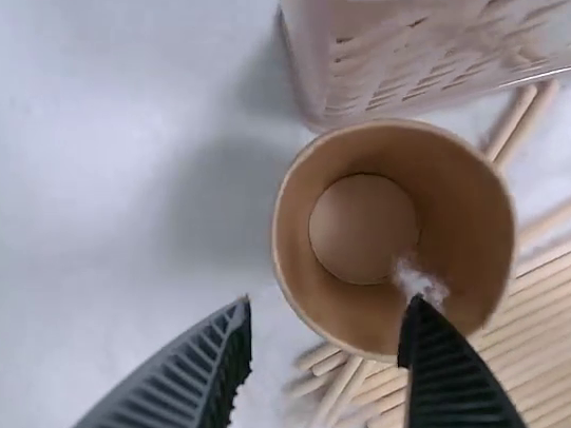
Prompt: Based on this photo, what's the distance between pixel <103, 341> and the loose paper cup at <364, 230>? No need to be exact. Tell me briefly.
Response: Looks like 0.14 m.

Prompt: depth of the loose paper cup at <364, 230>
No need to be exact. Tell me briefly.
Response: I'd say 0.22 m.

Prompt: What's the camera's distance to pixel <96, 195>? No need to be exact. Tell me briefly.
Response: 0.24 m, roughly.

